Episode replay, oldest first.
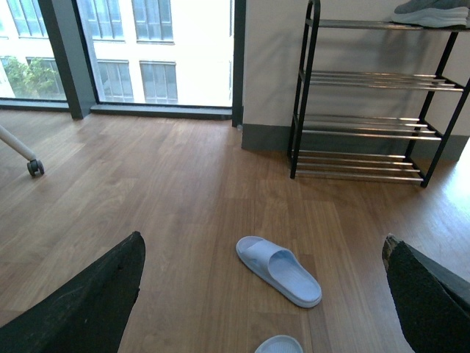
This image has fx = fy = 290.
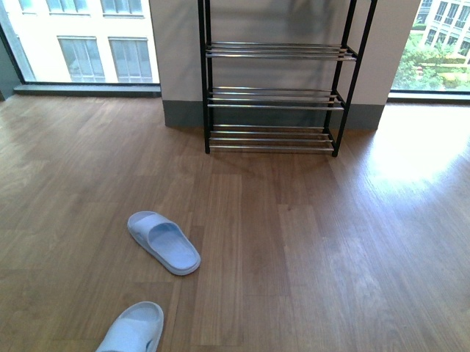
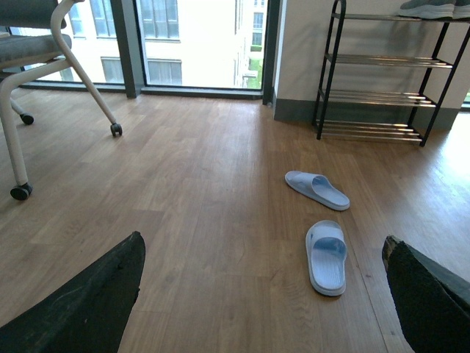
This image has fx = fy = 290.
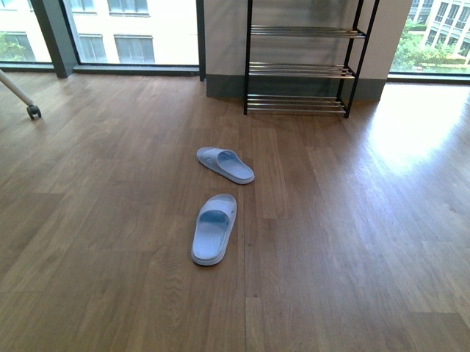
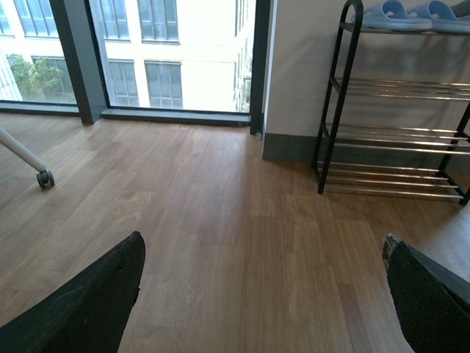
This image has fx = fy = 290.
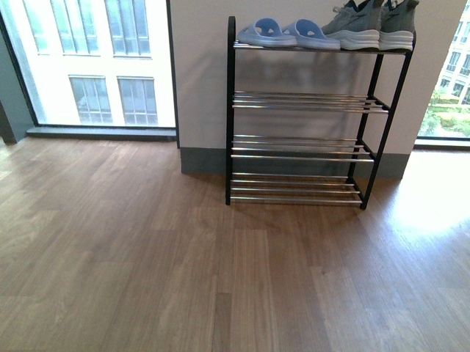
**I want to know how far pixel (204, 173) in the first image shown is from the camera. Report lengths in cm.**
Pixel (204, 173) in the first image shown sits 110.3 centimeters from the camera.

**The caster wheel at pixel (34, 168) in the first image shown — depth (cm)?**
Seen from the camera, the caster wheel at pixel (34, 168) in the first image shown lies at a depth of 106.8 centimeters.

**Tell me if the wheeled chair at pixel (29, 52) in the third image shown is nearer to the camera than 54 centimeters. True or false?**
false

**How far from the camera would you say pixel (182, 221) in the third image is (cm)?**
The depth at pixel (182, 221) in the third image is 85.3 centimeters.

